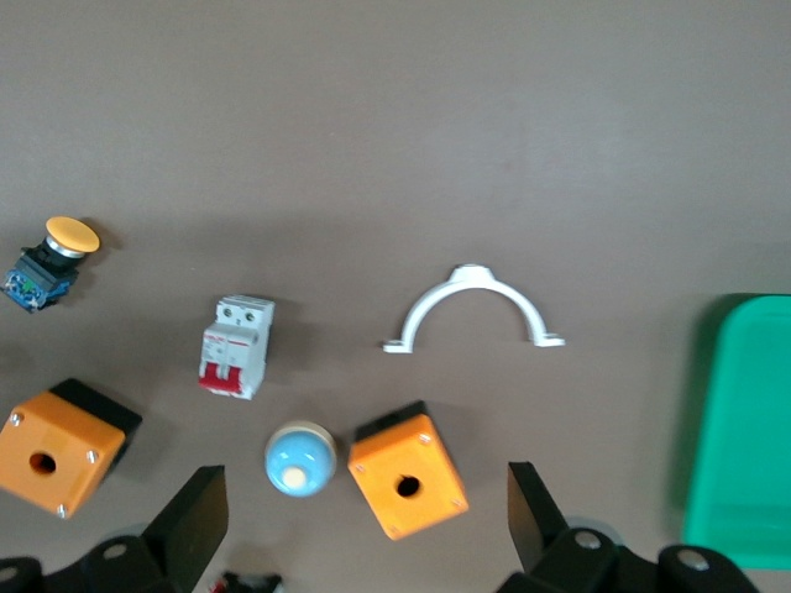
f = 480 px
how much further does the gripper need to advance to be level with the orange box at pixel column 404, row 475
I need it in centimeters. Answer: 21.2cm
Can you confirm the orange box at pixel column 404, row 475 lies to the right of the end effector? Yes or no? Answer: yes
